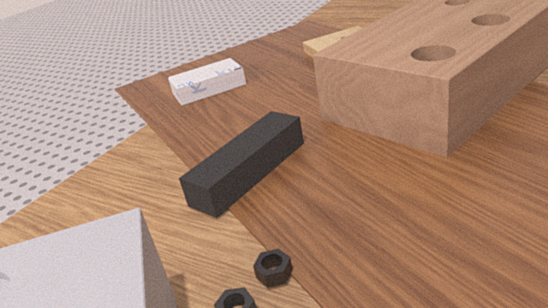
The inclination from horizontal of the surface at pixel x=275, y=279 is 90 degrees.
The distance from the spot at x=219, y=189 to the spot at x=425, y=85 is 0.134 meters.
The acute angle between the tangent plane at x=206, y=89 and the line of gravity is 0 degrees.
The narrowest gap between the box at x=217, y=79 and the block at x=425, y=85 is 0.107 meters.
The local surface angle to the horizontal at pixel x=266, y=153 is 90 degrees.
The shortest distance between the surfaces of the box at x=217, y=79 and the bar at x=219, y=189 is 0.107 meters.
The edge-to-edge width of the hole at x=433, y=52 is 0.027 meters.
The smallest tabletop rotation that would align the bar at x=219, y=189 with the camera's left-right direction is 52 degrees.
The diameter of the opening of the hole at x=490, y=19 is 0.025 meters.
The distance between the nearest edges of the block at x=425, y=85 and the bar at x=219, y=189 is 0.033 meters.
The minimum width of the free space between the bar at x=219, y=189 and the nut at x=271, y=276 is 0.051 meters.
